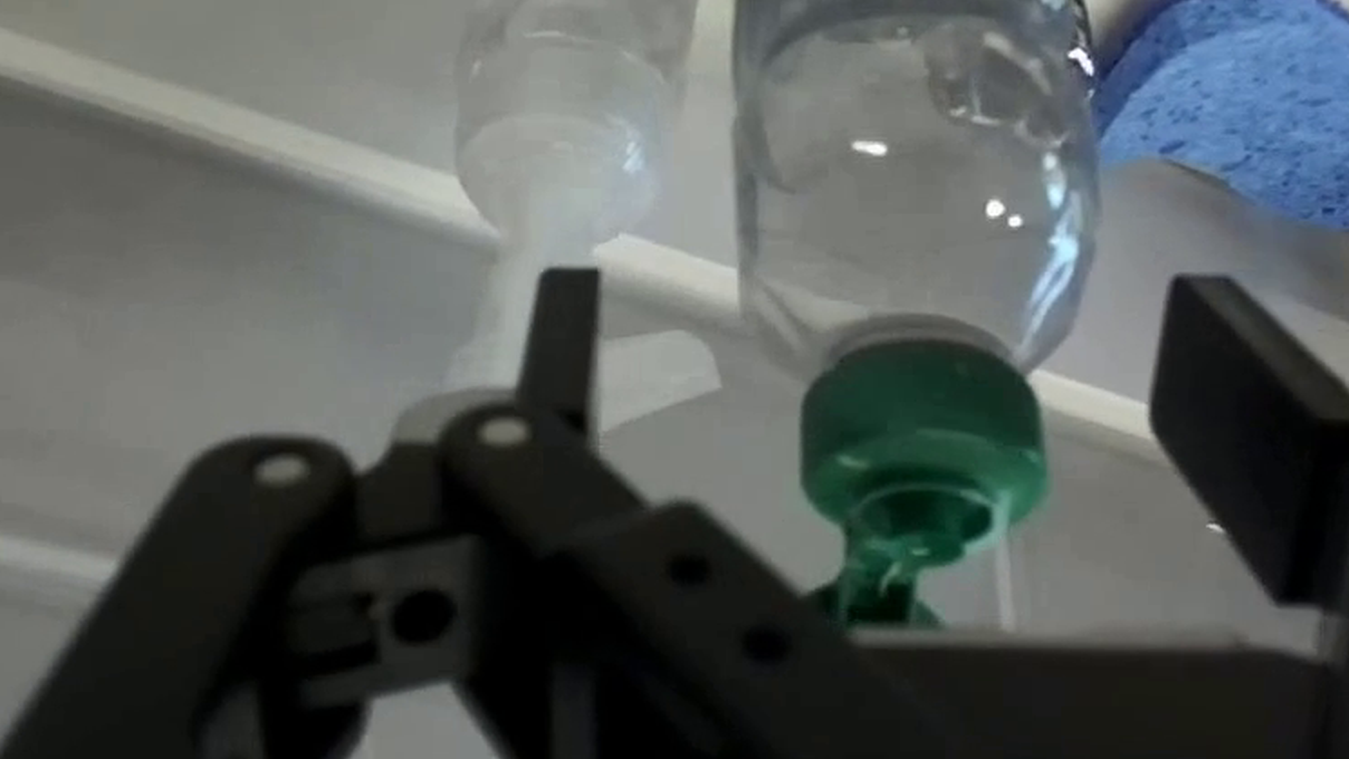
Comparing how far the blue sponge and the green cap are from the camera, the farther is the blue sponge.
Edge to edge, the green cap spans 3.0 cm.
